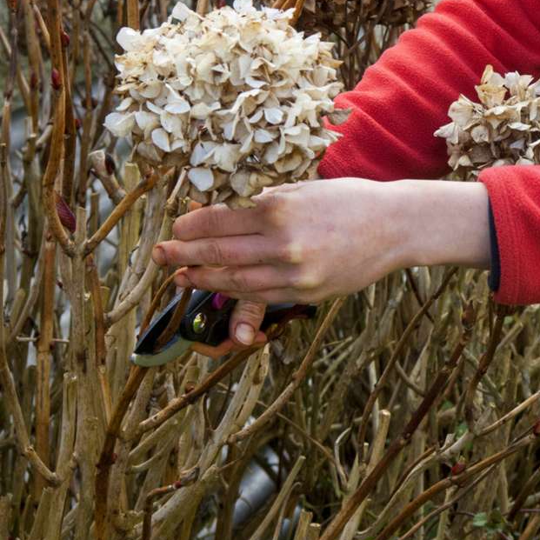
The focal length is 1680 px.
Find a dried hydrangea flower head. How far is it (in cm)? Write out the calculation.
Pixel: (226, 98)
Endpoints: (119, 80), (331, 116)
Size in the image = √((331 − 119)² + (116 − 80)²) = 215 px
Real size ≈ 13.6 cm
Distance = focal length × real size / size in the image = 1680 × 13.6 / 215 = 106.3 cm
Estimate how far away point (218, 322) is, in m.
1.24
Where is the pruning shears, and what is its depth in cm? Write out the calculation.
Pixel: (204, 328)
Endpoints: (136, 343), (315, 306)
Size in the image = √((315 − 136)² + (343 − 306)²) = 183 px
Real size ≈ 13.4 cm
Distance = focal length × real size / size in the image = 1680 × 13.4 / 183 = 123.0 cm
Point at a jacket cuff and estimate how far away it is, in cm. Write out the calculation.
Pixel: (503, 238)
Endpoints: (496, 167), (509, 303)
Size in the image = √((509 − 496)² + (303 − 167)²) = 137 px
Real size ≈ 9.5 cm
Distance = focal length × real size / size in the image = 1680 × 9.5 / 137 = 116.5 cm
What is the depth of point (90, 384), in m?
1.28
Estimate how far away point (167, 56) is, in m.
1.07
